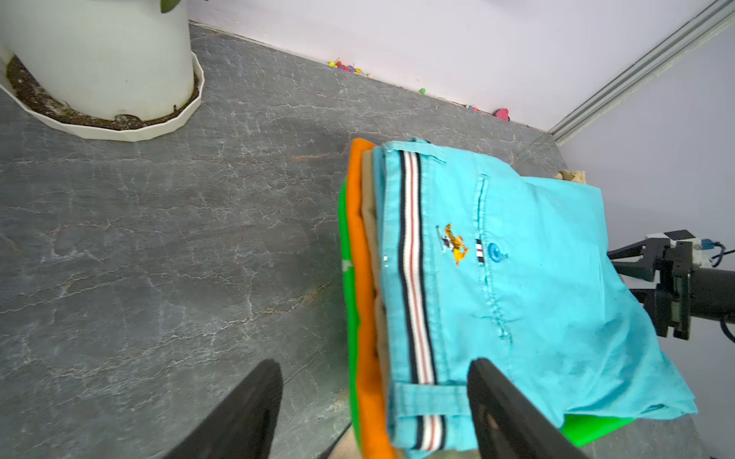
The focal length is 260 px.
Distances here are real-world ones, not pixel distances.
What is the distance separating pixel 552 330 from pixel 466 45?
47.4 centimetres

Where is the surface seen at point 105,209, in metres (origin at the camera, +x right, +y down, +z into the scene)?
(-0.242, -0.014, 0.235)

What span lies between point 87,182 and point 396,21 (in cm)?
45.1

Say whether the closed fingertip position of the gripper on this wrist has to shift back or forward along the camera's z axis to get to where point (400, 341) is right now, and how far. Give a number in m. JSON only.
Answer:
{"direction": "forward", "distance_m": 0.060}

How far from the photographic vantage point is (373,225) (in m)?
0.193

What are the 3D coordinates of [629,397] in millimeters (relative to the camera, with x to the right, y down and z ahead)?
(249, 153, 245)

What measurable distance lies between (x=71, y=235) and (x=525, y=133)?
0.813 meters

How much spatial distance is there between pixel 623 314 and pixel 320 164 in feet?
1.274

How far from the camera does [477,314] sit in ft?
0.649

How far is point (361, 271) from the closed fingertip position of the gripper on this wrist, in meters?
0.092

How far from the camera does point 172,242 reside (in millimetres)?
247

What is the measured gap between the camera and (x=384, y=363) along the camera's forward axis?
0.159m

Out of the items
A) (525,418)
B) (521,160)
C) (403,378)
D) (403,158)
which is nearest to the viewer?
(525,418)

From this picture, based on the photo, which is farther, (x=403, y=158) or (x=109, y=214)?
(x=109, y=214)

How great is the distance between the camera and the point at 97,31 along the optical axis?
0.629ft

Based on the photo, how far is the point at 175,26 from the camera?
229 millimetres

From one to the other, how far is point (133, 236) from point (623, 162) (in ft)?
2.964

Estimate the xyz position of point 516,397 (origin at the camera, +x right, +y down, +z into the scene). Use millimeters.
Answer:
(39, 43, 68)

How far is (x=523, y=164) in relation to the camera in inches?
22.90

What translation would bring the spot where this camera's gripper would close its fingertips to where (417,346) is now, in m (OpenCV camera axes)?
(0.029, 0.017, 0.060)

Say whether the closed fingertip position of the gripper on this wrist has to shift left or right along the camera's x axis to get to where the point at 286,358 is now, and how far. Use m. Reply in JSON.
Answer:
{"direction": "left", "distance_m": 0.079}

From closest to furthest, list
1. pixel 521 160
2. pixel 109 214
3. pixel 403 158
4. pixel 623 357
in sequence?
pixel 403 158 → pixel 109 214 → pixel 623 357 → pixel 521 160

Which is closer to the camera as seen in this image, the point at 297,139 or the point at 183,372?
the point at 183,372

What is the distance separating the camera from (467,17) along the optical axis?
17.24 inches

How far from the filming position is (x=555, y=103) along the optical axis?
0.650 meters

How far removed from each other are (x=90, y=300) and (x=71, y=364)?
44mm

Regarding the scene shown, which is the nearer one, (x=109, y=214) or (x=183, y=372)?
(x=183, y=372)
